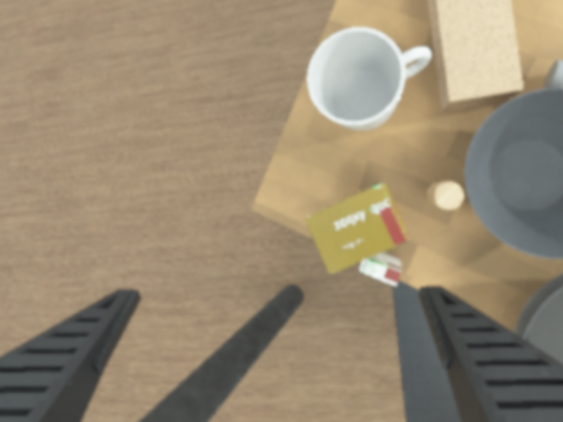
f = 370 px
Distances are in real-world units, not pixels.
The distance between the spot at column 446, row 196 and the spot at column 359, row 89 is 0.17 metres.
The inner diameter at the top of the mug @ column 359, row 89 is 0.09 metres.
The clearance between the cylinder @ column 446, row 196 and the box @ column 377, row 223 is 0.04 metres.
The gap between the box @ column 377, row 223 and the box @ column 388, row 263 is 0.01 metres.
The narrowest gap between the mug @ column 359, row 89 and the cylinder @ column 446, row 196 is 0.09 metres.
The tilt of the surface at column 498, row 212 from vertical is 35 deg.
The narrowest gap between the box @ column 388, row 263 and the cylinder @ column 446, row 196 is 0.07 metres.
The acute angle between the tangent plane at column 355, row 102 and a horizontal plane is 0 deg.
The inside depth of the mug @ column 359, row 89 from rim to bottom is 0.09 metres.
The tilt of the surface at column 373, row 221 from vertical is 90 deg.
